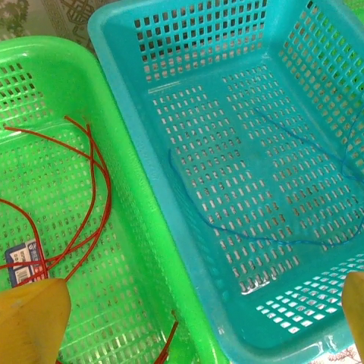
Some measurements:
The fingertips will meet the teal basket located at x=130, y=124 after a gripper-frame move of 59 mm to the left, 9 mm up and 167 mm forward.
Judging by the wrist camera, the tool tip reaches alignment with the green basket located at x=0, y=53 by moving up.
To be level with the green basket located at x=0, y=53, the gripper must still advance 229 mm.
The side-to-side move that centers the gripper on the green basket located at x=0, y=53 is 190 mm to the left.
